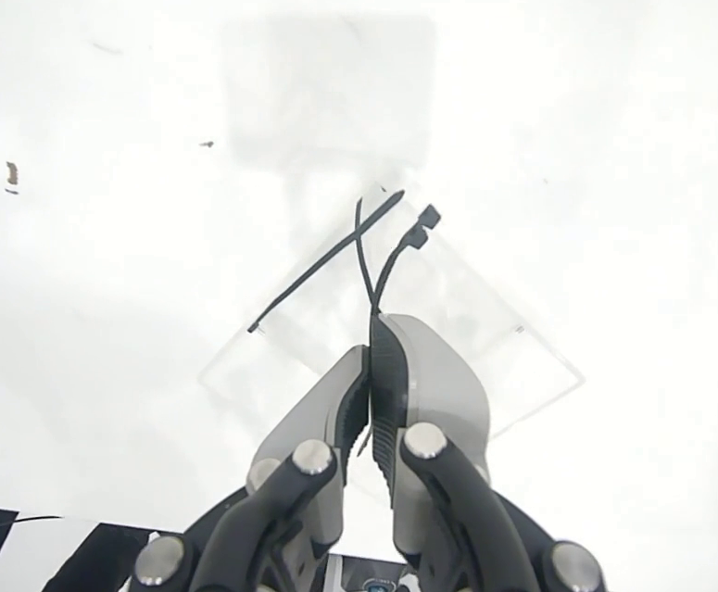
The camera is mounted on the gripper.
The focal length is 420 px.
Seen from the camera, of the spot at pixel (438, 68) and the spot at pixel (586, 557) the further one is the spot at pixel (438, 68).
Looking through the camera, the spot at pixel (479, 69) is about 13.5 centimetres away.
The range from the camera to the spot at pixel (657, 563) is 22.2 centimetres.
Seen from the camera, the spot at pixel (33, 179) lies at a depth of 16.2 centimetres.
